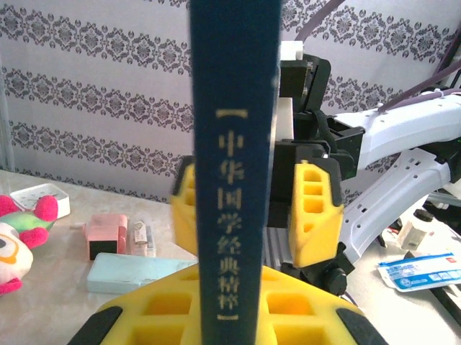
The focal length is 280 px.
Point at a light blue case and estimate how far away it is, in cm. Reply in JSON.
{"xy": [137, 273], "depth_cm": 46.2}
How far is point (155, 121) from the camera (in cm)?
69.7
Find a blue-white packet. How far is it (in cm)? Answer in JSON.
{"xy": [421, 272], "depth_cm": 60.0}
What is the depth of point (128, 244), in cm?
54.8
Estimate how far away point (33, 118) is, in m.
0.71
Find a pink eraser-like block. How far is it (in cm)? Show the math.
Pixel: (105, 236)
Opposite edges: (86, 237), (127, 237)
Apparent size = 127 − 86 = 41 px
Physical size ≈ 6.6 cm
Depth = focal length × physical size ÷ apparent size = 280 × 6.6 ÷ 41 = 45.1 cm
